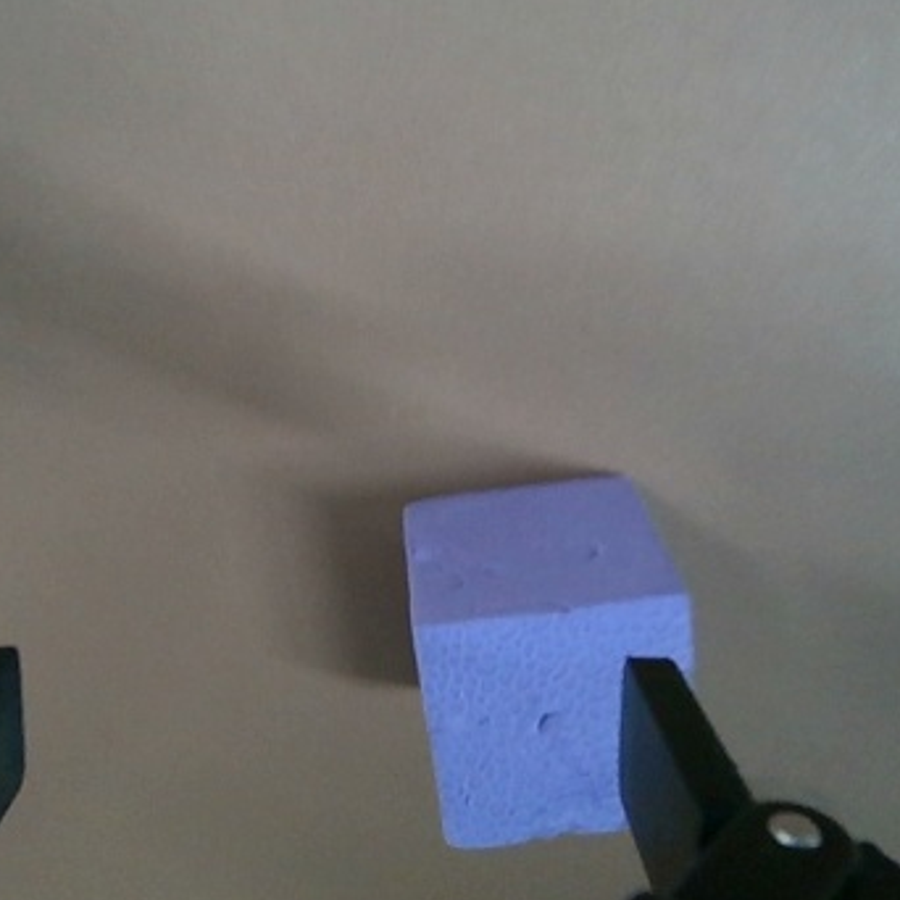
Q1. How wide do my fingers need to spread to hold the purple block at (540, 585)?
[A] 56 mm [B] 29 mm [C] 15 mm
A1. A

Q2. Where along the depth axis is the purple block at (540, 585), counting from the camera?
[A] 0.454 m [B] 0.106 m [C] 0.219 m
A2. C

